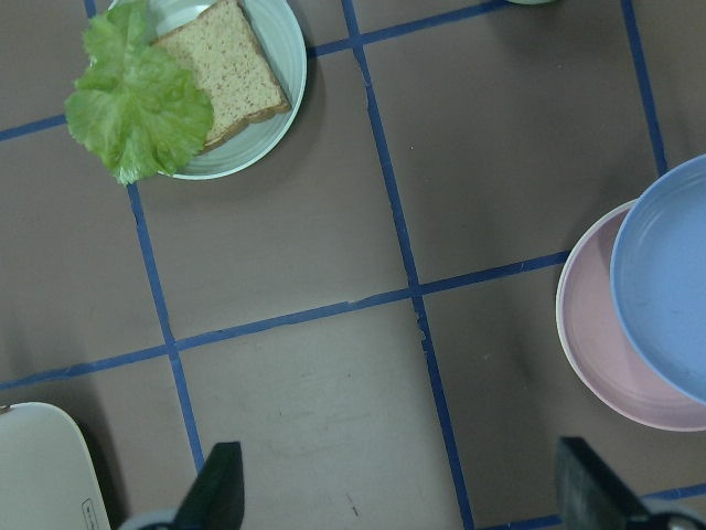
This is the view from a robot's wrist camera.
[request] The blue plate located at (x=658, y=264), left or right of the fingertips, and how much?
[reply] Right 257 millimetres
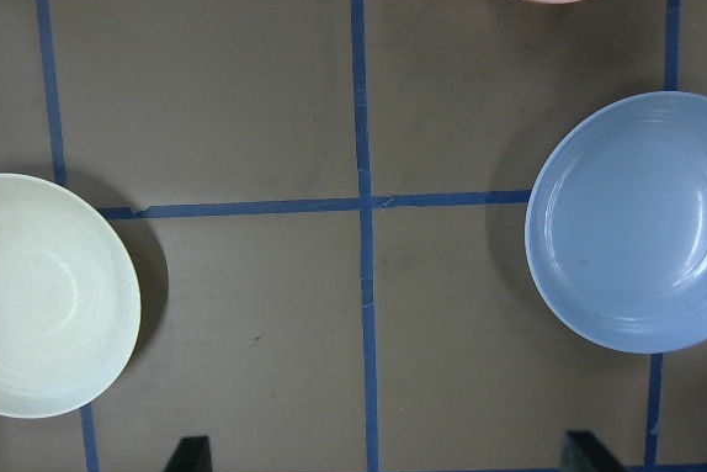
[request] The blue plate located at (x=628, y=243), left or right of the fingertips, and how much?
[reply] Right 218 millimetres
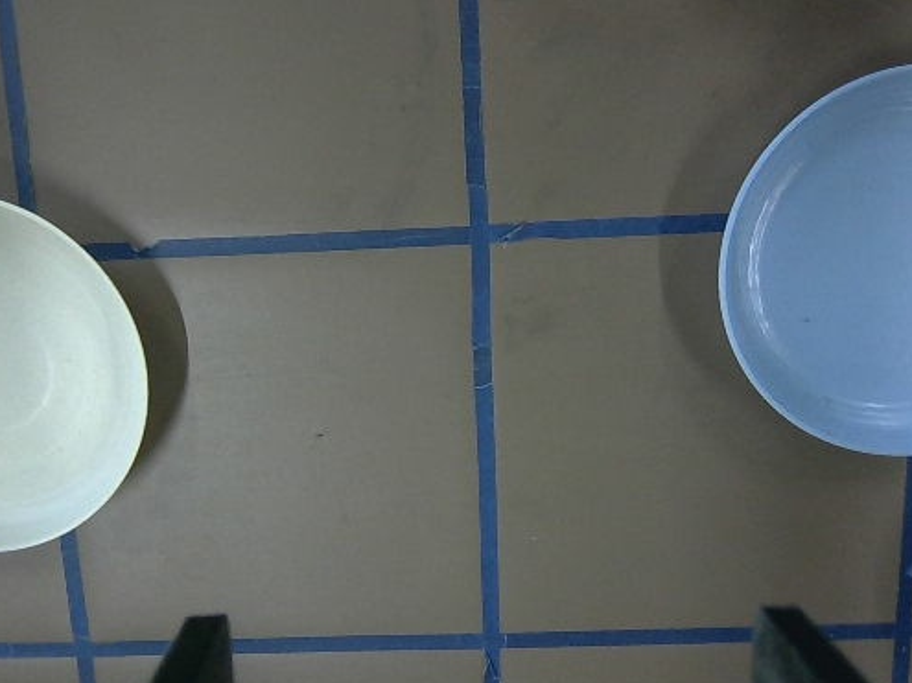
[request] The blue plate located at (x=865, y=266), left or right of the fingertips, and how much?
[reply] Right 221 millimetres
